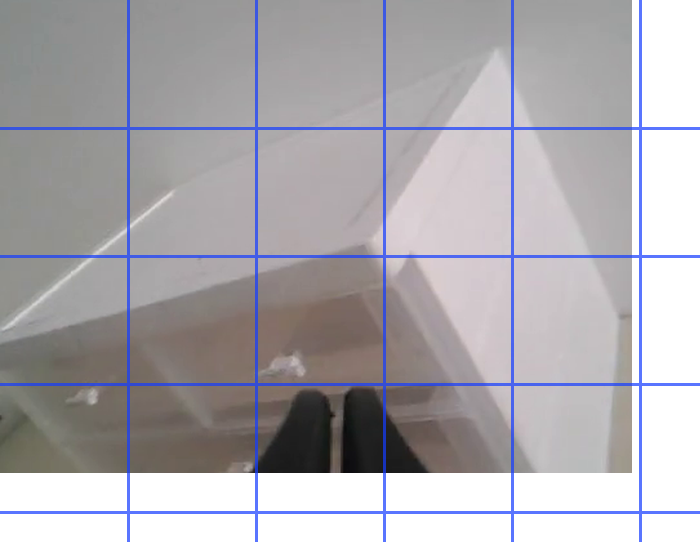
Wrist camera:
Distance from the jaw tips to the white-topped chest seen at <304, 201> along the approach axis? 0.232m
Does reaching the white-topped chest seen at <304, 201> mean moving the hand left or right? Left
